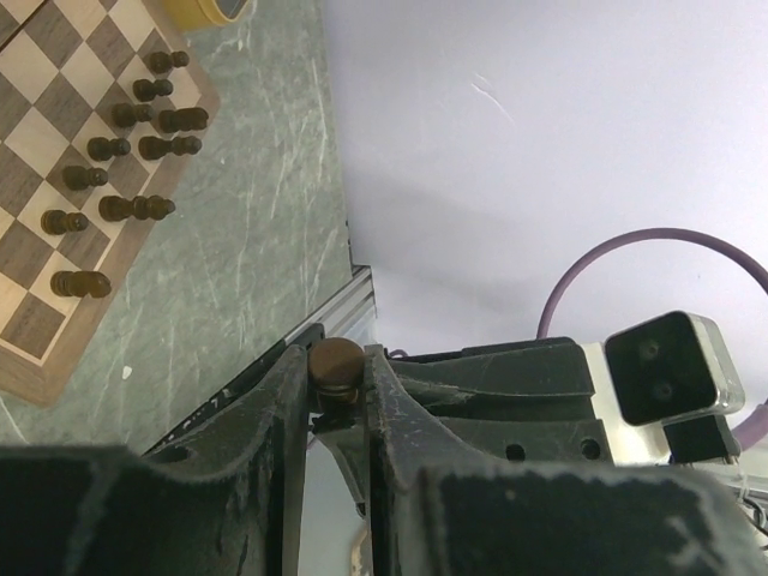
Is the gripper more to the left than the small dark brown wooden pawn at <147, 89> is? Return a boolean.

false

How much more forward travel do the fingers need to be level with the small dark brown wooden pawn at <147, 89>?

About 26.1 cm, forward only.

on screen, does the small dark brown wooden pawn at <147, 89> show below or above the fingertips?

In the image, the small dark brown wooden pawn at <147, 89> is above the fingertips.

